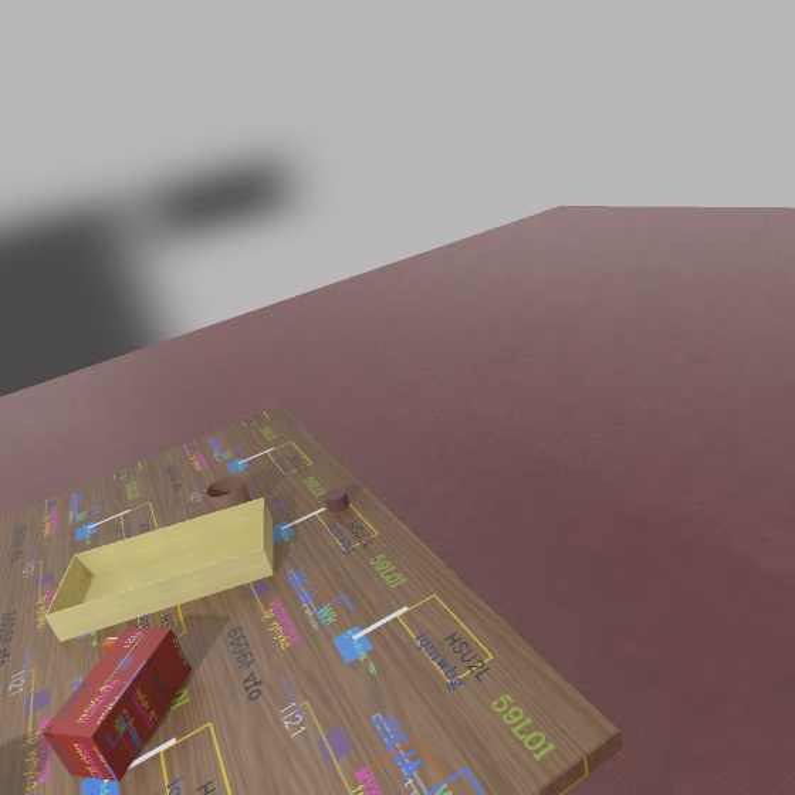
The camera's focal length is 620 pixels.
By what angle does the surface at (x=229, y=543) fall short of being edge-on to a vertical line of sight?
about 89 deg
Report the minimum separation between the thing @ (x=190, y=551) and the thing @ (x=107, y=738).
about 10.8 centimetres
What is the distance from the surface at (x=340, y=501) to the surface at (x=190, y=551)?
about 25.4 centimetres
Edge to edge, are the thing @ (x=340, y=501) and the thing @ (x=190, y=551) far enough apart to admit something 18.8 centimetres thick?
no
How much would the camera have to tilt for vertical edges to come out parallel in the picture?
about 24 deg
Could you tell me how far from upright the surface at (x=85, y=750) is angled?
about 0 deg
